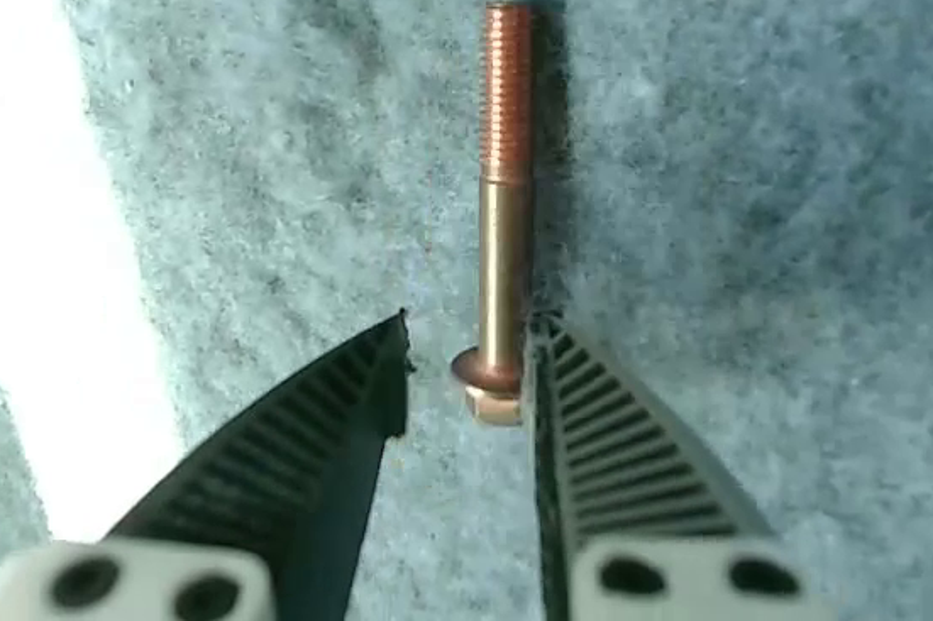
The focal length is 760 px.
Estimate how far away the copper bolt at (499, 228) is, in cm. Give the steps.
Physical size ~ 7.4 cm
Opposite edges: (483, 418), (519, 4)
Apparent size = sqrt((519 - 483)**2 + (418 - 4)**2) = 416 px
Depth = focal length * physical size / apparent size = 760 * 7.4 / 416 = 13.5 cm
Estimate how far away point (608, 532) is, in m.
0.084
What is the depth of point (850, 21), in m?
0.107
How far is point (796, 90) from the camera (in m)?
0.113
